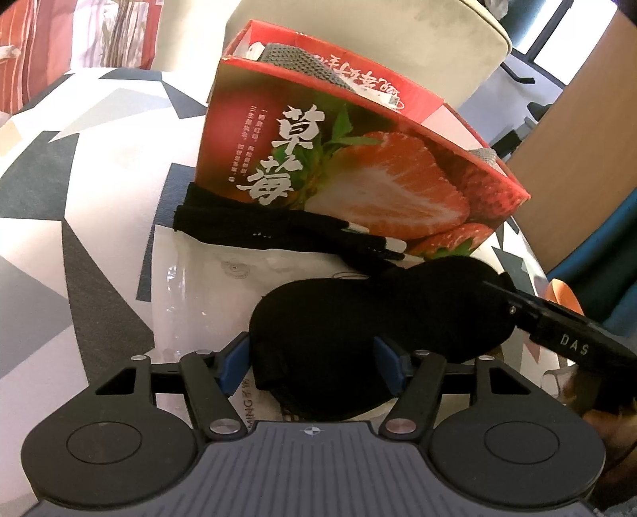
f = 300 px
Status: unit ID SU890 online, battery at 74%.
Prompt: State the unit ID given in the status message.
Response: SU890

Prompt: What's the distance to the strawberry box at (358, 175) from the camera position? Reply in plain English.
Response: Approximately 0.214 metres.

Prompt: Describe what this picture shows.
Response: A black gripper is in front of a soft black item and a clear-and-white plastic packet, with a red box printed with strawberries behind them on a geometric-patterned surface.

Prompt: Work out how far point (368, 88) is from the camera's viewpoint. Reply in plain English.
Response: 0.352 metres from the camera.

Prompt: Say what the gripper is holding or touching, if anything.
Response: A soft black item, apparently between its jaws

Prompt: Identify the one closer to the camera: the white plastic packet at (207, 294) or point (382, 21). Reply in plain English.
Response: Should be the white plastic packet at (207, 294).

